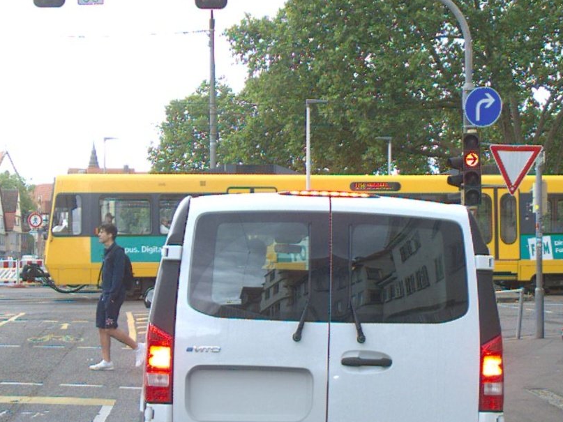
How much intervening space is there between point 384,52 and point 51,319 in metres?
25.0

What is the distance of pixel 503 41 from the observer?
4240cm

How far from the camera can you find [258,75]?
45.5 meters

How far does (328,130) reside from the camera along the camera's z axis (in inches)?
1785

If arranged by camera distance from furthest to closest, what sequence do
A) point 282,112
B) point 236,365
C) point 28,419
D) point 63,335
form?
point 282,112 → point 63,335 → point 28,419 → point 236,365

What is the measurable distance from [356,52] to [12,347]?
31611mm

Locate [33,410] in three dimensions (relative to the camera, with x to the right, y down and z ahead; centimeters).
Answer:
(-246, 189, 1106)

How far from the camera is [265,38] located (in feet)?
148

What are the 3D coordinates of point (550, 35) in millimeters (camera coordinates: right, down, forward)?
(12381, -7707, 52606)

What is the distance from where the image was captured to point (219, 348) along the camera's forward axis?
525cm

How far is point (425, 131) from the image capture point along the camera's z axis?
2004 inches

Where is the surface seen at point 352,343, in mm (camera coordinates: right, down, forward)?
(343, 609, 5417)

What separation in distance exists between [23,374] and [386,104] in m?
29.7

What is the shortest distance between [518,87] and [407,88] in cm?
433

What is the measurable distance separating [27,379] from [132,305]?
6.09 feet

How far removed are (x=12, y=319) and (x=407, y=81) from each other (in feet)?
73.8

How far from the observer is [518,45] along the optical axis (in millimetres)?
42559

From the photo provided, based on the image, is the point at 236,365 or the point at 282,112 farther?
the point at 282,112

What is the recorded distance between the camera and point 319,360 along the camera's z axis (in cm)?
541

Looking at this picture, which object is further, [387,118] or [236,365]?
[387,118]

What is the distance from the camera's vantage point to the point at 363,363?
5.29m

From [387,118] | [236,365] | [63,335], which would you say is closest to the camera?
[236,365]

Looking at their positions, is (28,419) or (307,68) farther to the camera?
(307,68)
